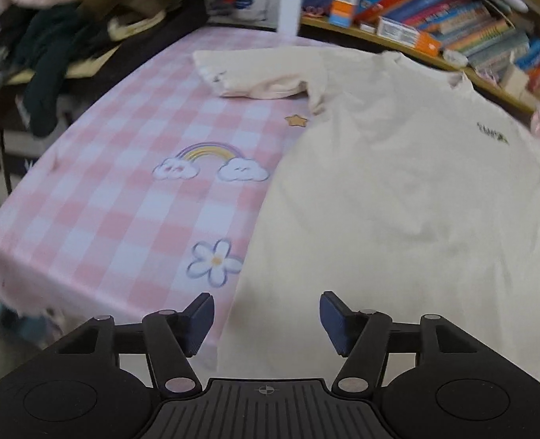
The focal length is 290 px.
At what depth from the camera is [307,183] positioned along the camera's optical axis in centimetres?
25.2

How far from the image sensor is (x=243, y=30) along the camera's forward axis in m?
0.522

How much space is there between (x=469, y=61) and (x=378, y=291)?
669 millimetres

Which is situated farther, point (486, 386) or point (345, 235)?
point (345, 235)

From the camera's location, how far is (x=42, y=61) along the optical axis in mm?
320

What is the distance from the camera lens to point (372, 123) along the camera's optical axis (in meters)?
0.332

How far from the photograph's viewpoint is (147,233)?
0.694ft

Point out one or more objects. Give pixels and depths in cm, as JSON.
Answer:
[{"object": "pink checked tablecloth", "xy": [108, 200], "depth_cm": 22.7}, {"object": "cream T-shirt", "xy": [405, 200], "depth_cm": 25.6}, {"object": "bookshelf", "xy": [445, 26], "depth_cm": 47.7}]

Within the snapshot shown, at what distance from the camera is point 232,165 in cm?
26.5

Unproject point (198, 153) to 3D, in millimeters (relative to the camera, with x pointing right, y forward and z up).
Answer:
(-68, 271, 64)

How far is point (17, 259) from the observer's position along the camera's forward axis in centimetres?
17.9

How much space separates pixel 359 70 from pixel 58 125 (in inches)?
21.43

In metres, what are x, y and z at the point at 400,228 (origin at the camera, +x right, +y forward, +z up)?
(0.112, 0.234, -0.007)

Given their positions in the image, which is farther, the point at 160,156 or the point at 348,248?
the point at 160,156

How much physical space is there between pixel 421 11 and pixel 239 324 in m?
0.704

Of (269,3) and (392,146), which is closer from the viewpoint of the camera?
(392,146)

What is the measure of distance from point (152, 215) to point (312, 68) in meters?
0.343

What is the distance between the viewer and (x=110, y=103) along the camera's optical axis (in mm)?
319
